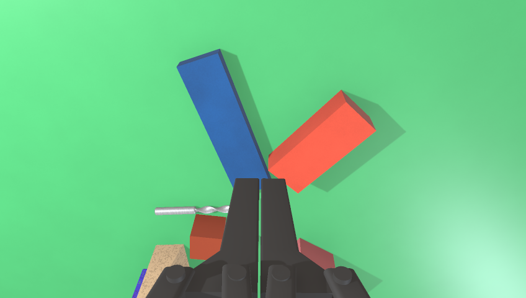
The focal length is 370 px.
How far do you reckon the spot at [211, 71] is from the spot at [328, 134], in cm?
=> around 9.5 centimeters
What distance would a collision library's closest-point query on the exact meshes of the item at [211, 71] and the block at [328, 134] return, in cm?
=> around 0.5 centimeters
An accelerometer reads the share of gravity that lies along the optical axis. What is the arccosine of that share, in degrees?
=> around 32 degrees
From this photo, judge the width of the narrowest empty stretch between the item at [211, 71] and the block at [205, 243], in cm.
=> around 3.7 centimeters
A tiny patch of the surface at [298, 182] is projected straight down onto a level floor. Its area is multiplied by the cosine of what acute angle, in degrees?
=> around 0 degrees
